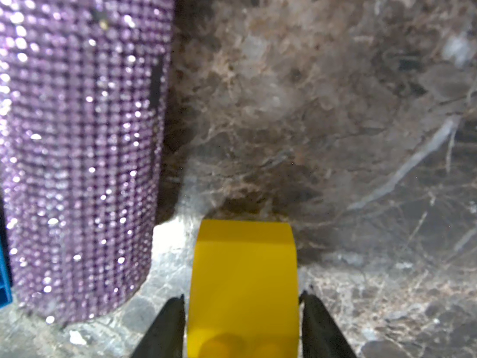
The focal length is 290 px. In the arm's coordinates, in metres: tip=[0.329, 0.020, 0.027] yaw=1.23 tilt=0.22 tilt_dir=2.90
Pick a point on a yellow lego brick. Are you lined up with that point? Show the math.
Yellow lego brick: pixel (243, 321)
Going straight down, the gripper lands at: (239, 311)
Offset right in the picture ≈ 0.001 m
Offset up in the picture ≈ 0.007 m (measured in the arm's xy plane; from this camera angle, the point appears below the landing spot)
Picture right, in the arm's axes = (cos(yaw), sin(yaw)) = (cos(1.23), sin(1.23)) = (0.334, 0.942)
Picture up, in the arm's axes = (-sin(yaw), cos(yaw)) = (-0.942, 0.334)
Move = offset right * picture right + offset up * picture up = 0.001 * (0.334, 0.942) + 0.007 * (-0.942, 0.334) = (-0.006, 0.003) m
Target = tip + move = (0.329, 0.020) + (-0.006, 0.003) = (0.323, 0.023) m
Distance to move = sqrt((-0.006)^2 + 0.003^2) = 0.007 m
Lined up (within 0.02 m)? 0.007 < 0.02, so yes
